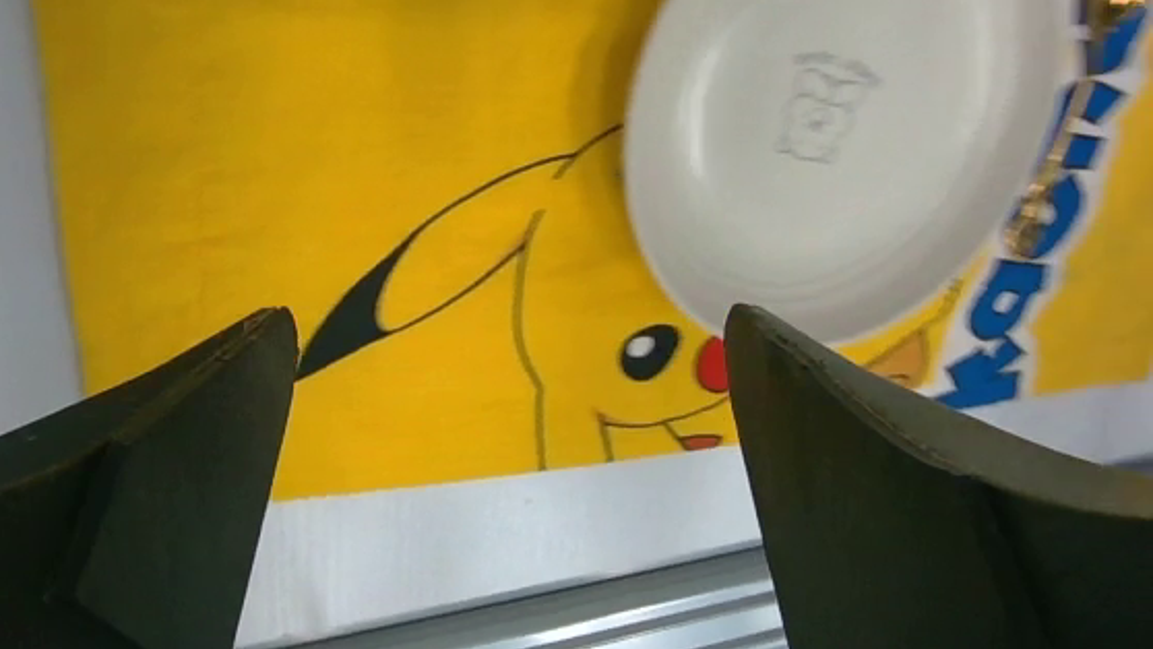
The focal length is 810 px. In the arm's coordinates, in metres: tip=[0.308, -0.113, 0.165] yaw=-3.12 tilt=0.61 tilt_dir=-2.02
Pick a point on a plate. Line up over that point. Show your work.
Plate: at (844, 89)
Where the gripper would land: (382, 146)
Gap right in the picture: about 0.187 m
Gap up in the picture: about 0.011 m
Picture right, in the arm's axes = (cos(yaw), sin(yaw)) = (cos(-3.12), sin(-3.12)) = (-1.000, -0.022)
Picture up, in the arm's axes = (-sin(yaw), cos(yaw)) = (0.022, -1.000)
Move = gap right * picture right + gap up * picture up = 0.187 * (-1.000, -0.022) + 0.011 * (0.022, -1.000) = (-0.187, -0.015) m
Goal = tip + move = (0.308, -0.113) + (-0.187, -0.015) = (0.121, -0.128) m
Length of the move = sqrt((-0.187)^2 + (-0.015)^2) = 0.188 m
Lined up before the move (within 0.02 m)? 0.188 >= 0.02, so no
